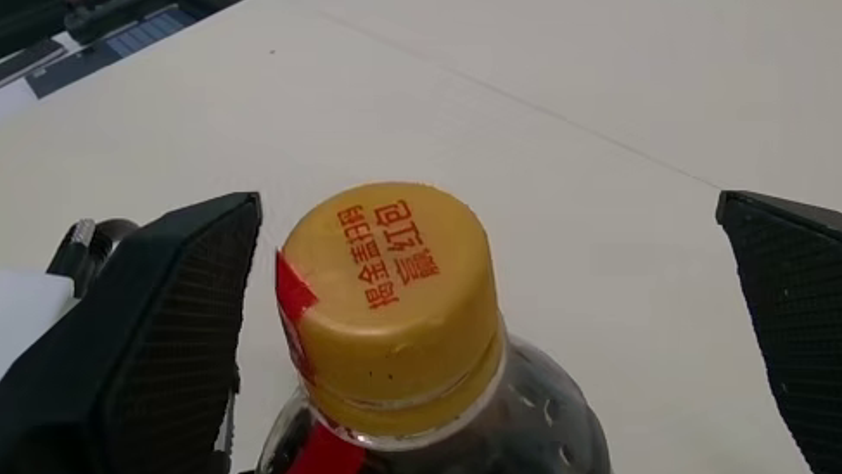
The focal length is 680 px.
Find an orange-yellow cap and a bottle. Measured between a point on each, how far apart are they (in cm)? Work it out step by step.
Orange-yellow cap: at (388, 303), depth ≈ 8.5 cm
Bottle: at (431, 441), depth ≈ 9.7 cm
Offset across the image ≈ 2.3 cm
Depth offset = 9.7 - 8.5 = 1.2 cm
Distance = sqrt(offset across the image^2 + depth offset^2) = sqrt(2.3^2 + 1.2^2) = 2.6 cm
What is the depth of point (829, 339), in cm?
7.7
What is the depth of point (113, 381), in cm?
5.8
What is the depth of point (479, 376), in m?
0.094
